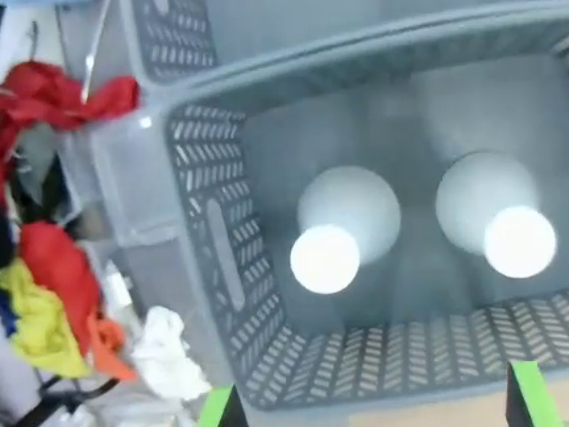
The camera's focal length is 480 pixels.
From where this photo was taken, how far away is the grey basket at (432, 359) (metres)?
0.318 metres

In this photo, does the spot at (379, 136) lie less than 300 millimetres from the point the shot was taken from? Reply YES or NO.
NO

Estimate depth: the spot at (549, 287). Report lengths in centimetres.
35.9 centimetres

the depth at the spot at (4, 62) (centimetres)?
153.3 centimetres

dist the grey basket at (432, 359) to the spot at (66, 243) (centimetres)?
128.5 centimetres

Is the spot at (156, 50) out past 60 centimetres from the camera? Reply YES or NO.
NO

